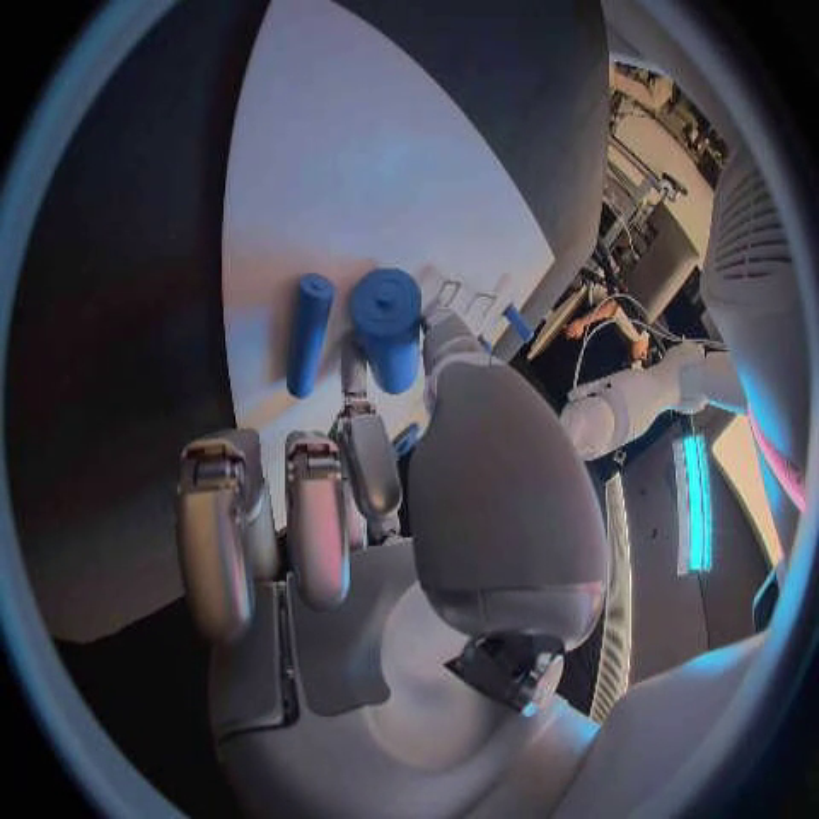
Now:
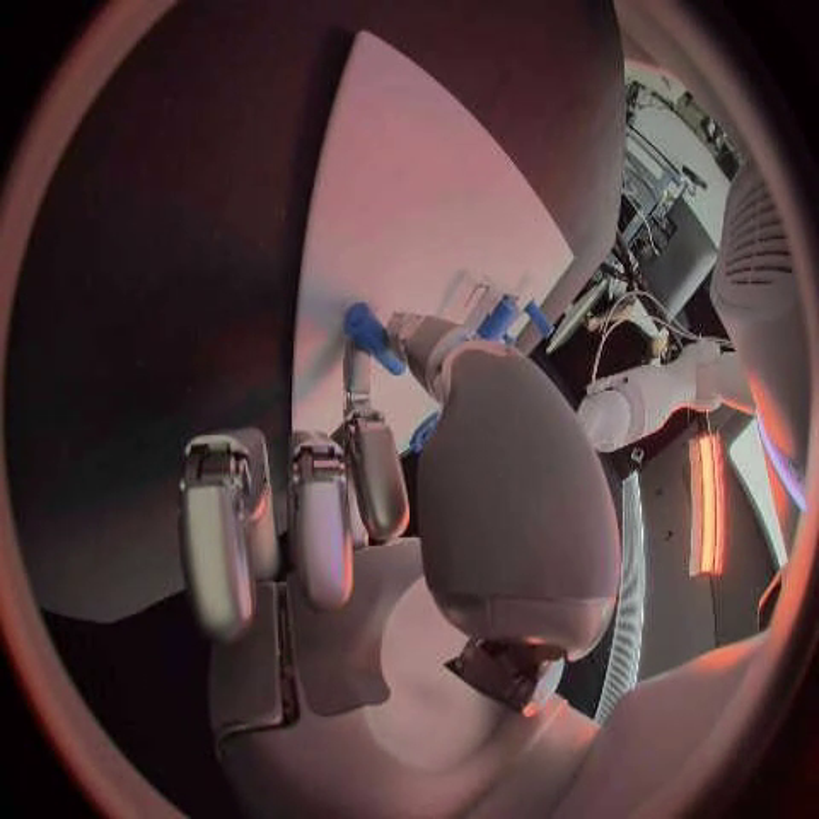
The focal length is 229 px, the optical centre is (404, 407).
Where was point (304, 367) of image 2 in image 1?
[241, 380]
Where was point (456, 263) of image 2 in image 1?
[420, 256]
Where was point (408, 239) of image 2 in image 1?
[356, 224]
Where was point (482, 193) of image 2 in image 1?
[448, 173]
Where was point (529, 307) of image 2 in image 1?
[509, 311]
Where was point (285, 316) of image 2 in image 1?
[211, 320]
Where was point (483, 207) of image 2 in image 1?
[451, 190]
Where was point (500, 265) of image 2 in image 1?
[474, 261]
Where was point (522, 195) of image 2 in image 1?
[498, 181]
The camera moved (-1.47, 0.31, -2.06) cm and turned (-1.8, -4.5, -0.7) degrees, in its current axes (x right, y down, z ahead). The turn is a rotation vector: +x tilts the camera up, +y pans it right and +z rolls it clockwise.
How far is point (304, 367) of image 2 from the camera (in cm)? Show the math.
Match in image 1: (241, 380)
Lens distortion: too large to triangulate
Estimated depth ≈ 11.7 cm
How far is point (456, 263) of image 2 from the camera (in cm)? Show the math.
Match in image 1: (420, 256)
Lens distortion: too large to triangulate
Estimated depth ≈ 13.6 cm
